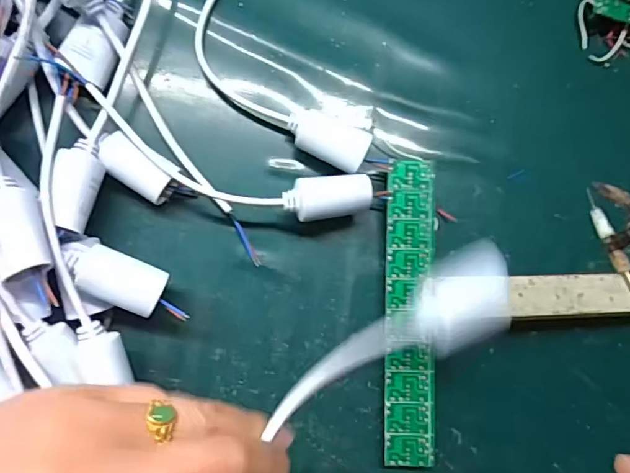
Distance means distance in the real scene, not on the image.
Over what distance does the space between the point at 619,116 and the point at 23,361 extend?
1.356 ft

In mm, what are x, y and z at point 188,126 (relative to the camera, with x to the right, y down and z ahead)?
(-80, -69, 307)

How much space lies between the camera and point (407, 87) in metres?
0.332

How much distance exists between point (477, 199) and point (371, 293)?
100 mm

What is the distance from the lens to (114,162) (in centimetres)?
28.2

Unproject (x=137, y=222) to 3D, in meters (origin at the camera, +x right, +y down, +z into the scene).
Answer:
(-0.111, -0.009, 0.303)

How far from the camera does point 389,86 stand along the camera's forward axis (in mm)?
330

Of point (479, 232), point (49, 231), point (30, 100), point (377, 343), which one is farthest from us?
point (479, 232)

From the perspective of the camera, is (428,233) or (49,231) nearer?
(49,231)

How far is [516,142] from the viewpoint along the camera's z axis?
1.097 ft

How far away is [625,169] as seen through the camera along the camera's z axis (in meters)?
0.349

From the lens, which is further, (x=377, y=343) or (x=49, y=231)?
(x=49, y=231)

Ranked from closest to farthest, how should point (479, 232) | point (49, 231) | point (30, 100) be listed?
point (49, 231) → point (30, 100) → point (479, 232)

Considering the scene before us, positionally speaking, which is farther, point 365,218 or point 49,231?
point 365,218

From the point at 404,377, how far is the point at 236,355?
0.106 m

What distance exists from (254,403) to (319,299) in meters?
0.076

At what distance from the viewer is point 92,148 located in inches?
10.97

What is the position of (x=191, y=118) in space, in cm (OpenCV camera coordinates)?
(-7.8, -7.5, 30.8)

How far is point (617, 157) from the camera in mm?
349

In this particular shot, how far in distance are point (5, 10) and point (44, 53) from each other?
2.6 cm

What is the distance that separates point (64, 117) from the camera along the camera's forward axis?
27.9 centimetres

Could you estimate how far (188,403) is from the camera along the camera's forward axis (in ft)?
0.556

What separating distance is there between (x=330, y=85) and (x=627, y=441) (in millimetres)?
308
